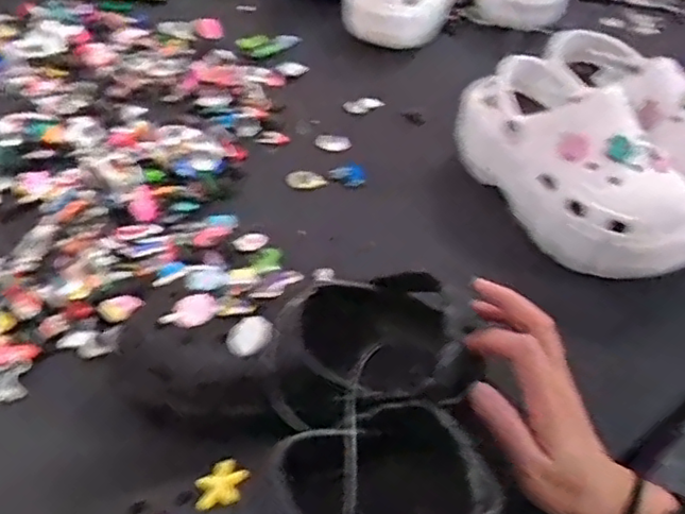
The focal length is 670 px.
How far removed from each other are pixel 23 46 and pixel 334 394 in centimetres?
65.7

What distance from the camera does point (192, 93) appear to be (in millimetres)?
737

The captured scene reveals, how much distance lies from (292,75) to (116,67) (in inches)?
7.80

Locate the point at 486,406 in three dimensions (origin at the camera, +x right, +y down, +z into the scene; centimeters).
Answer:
(8.9, 9.2, 41.0)

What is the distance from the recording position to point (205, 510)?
1.145 ft

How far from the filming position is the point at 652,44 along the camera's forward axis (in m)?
0.922

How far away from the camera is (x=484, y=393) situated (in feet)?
1.349

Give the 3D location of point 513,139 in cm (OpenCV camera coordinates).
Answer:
(15.2, -10.4, 58.9)

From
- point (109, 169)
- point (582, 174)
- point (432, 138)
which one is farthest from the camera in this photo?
point (432, 138)

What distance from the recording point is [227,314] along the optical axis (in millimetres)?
432

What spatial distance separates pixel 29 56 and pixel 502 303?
64.8 cm

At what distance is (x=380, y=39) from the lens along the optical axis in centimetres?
82.2

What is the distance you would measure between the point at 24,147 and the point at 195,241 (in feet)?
0.689

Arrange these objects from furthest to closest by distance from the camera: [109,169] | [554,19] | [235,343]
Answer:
[554,19]
[109,169]
[235,343]

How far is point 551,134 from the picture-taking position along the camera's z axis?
1.843ft

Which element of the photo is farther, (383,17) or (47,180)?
(383,17)

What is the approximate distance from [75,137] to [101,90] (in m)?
0.085

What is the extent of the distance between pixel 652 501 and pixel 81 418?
0.399 meters

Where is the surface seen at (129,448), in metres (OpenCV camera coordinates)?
(-0.151, 0.136, 0.483)

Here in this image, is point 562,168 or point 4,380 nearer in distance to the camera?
point 4,380

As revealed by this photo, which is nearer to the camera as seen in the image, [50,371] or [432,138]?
[50,371]

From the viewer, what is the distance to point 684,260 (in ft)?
1.794

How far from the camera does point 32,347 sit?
514 mm
